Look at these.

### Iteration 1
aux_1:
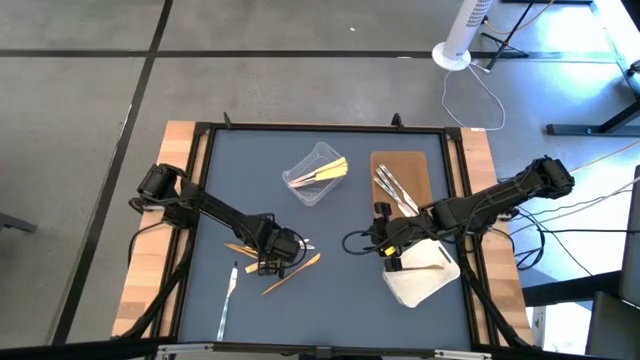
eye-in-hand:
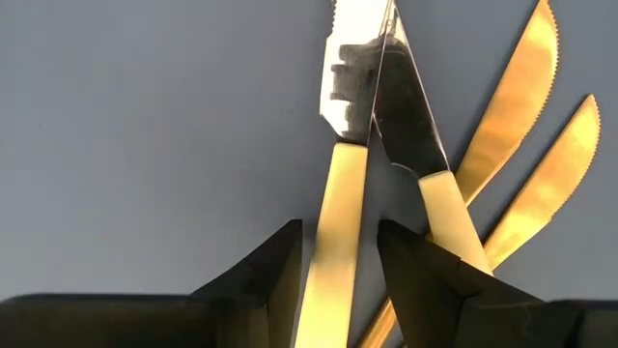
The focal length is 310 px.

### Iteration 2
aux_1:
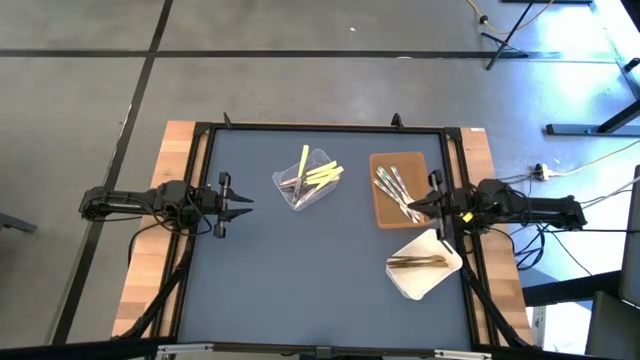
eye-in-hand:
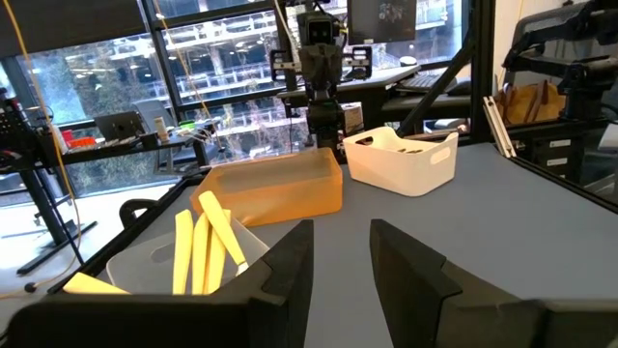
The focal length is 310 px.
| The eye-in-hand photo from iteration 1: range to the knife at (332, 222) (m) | 0.097 |
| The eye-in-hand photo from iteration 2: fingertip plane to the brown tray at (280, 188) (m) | 0.372 |
